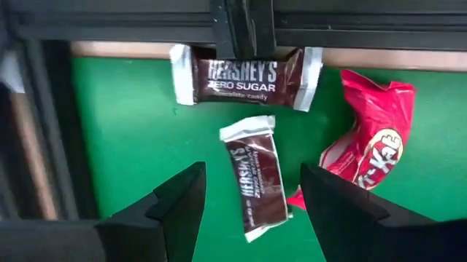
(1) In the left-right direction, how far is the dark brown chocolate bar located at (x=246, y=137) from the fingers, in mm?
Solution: 4mm left
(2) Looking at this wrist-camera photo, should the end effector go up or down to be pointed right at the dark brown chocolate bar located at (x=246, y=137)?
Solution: up
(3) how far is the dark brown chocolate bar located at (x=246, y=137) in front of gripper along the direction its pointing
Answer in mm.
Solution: approximately 21mm
